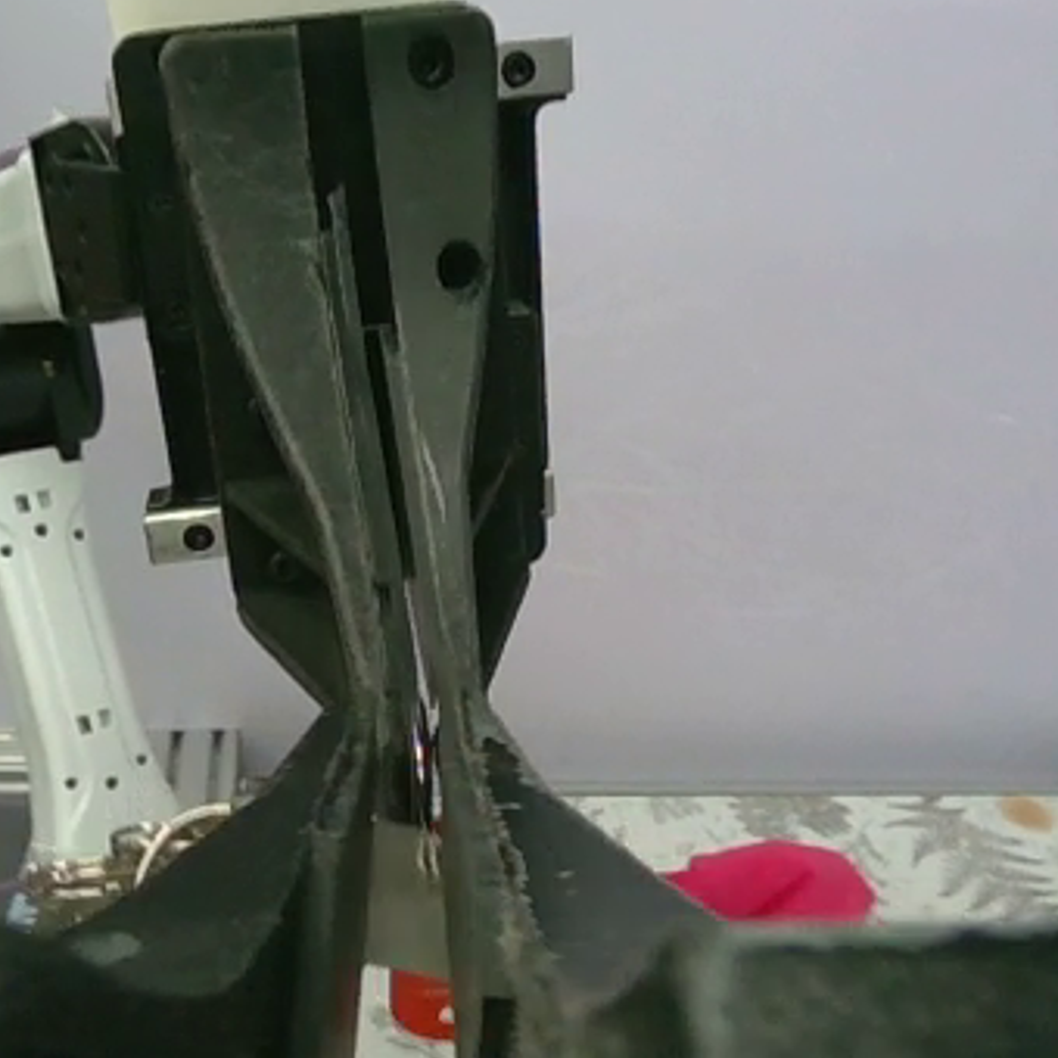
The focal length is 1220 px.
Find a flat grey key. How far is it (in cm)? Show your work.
Position in the image: (409, 879)
Edges: (406, 969), (417, 830)
Apparent span = sqrt((417 - 406)^2 + (969 - 830)^2) = 139 px
Physical span ≈ 1.9 cm
Distance from the camera = focal length * physical span / apparent span = 1220 * 1.9 / 139 = 16.7 cm
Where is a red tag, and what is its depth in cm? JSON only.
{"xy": [418, 1003], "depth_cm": 67.9}
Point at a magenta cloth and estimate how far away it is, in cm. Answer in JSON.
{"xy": [773, 882], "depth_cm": 69.8}
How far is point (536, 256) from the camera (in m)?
0.227
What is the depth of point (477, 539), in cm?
22.5
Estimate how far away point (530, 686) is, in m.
0.920
